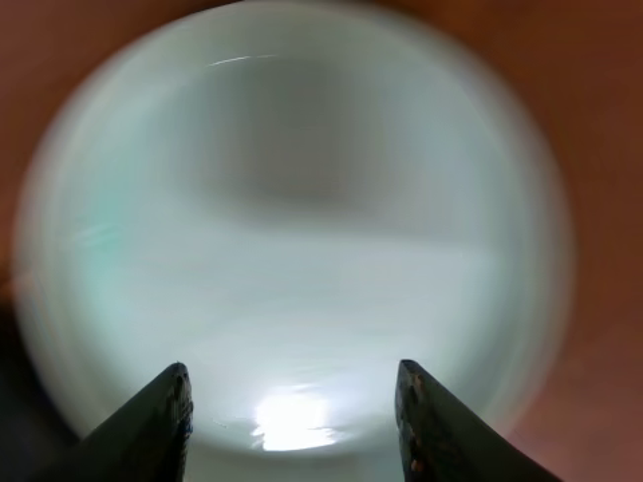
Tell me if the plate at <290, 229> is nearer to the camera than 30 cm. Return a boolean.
True
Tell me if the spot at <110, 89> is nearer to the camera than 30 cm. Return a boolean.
True
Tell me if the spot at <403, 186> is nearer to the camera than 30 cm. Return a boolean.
True
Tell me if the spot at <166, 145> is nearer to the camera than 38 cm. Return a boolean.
True
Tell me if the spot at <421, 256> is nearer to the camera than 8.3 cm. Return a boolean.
False
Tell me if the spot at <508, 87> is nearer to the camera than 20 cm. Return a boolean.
True
